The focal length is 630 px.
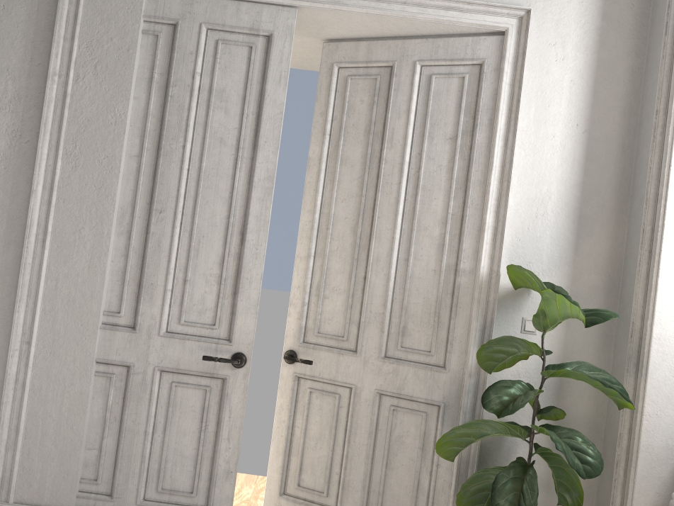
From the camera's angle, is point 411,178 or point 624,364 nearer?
point 624,364

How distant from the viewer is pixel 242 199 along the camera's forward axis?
323cm

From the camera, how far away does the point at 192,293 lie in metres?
3.21

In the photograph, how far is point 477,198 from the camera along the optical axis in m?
3.20

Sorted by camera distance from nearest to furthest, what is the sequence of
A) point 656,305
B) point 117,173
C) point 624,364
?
point 656,305
point 624,364
point 117,173

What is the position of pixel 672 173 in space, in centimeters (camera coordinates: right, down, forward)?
(149, -35, 281)

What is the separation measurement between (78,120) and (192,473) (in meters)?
1.88

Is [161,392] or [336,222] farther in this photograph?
[336,222]

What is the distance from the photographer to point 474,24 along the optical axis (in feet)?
10.5

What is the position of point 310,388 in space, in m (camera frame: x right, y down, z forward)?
(-0.15, 0.75, 3.50)

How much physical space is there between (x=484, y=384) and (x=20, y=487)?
2.38m

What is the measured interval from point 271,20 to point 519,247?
5.63 feet

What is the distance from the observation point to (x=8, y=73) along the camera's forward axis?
3.22 m

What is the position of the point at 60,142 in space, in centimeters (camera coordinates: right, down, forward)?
(-141, -56, 319)

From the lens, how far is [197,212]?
322cm

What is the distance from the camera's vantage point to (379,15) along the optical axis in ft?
10.6

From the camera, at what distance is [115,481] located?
10.4ft

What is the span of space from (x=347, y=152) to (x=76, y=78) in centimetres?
147

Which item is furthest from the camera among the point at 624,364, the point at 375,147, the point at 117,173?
the point at 375,147

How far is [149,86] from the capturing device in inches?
128

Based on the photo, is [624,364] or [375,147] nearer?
[624,364]

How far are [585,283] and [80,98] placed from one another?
2.73 metres

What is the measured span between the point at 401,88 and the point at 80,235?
1857 millimetres
